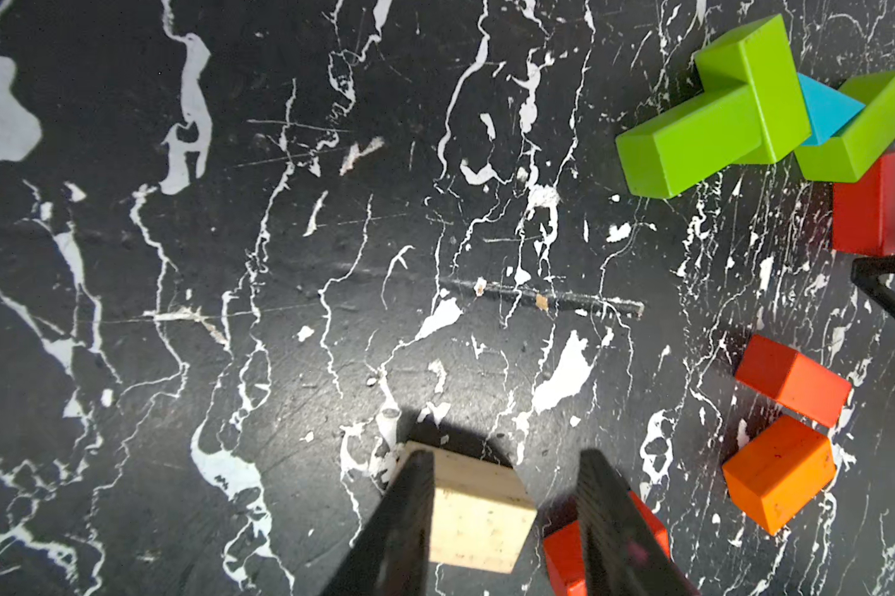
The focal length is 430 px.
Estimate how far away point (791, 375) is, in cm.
23.5
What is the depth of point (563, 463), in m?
0.225
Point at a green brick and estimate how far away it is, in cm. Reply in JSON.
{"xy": [835, 161], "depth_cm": 23.6}
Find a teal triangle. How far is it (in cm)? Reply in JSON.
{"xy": [832, 107], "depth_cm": 21.9}
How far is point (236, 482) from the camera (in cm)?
16.9
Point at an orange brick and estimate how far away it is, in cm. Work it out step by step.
Pixel: (781, 470)
Opposite edges: (740, 508), (819, 433)
Span in pixels = √((819 - 740)² + (508 - 433)²) = 109 px
Actual span ≈ 6.5 cm
Depth = focal length · actual span / span in pixels = 430 · 6.5 / 109 = 25.6 cm
